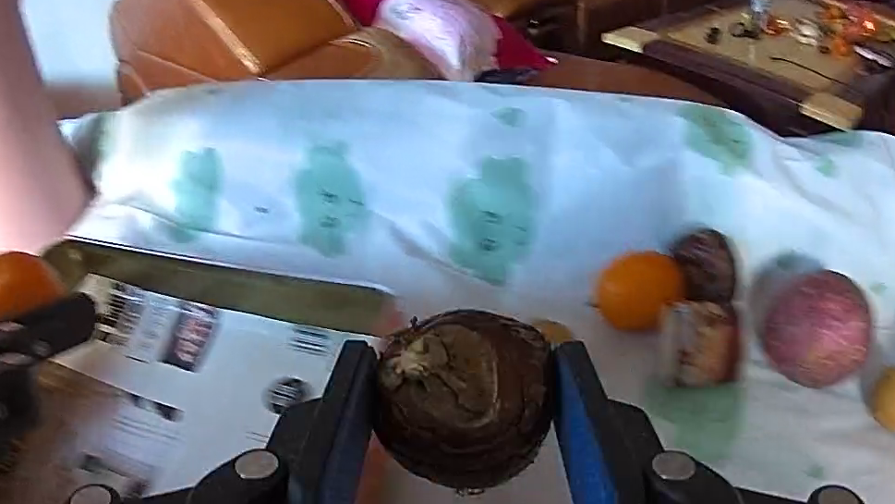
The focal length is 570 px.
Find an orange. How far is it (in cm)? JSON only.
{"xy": [639, 281], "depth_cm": 23.0}
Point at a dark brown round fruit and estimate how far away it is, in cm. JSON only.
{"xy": [465, 406], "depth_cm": 10.1}
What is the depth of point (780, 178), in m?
0.243
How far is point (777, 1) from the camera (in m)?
1.880
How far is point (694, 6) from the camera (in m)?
2.700
